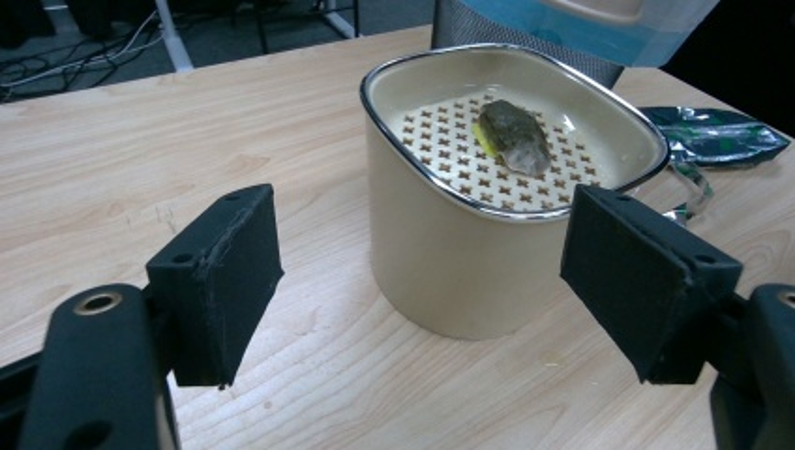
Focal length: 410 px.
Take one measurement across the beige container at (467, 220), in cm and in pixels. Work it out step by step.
True span ≈ 18.6 cm
Edge pixels: (378, 286), (561, 65)
Span in the image = √((561 − 378)² + (286 − 65)²) = 287 px
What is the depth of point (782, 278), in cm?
33.1
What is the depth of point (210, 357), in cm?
7.0
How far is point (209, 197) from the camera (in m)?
0.327
